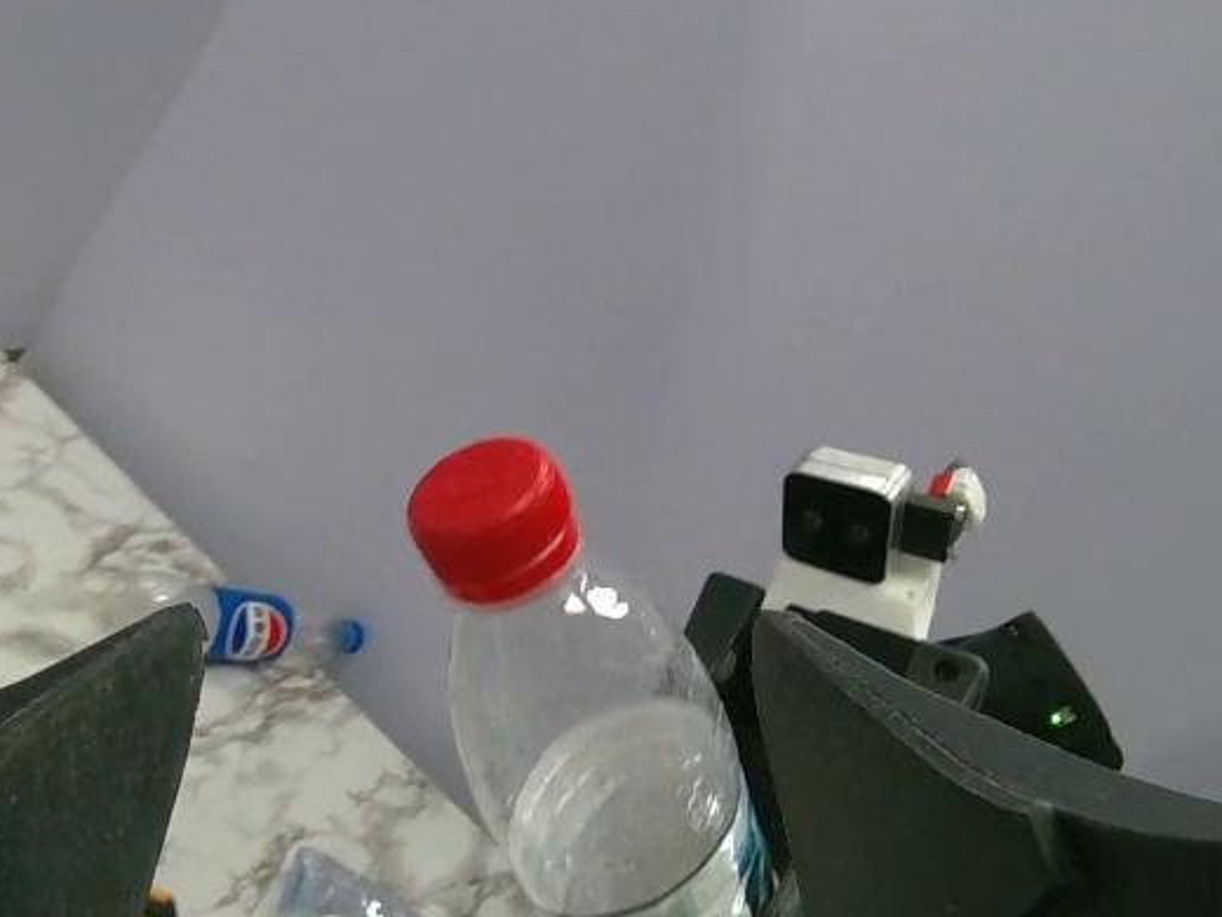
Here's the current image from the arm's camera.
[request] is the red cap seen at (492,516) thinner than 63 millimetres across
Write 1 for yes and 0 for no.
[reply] 1
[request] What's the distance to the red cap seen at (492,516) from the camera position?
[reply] I'd say 0.17 metres.
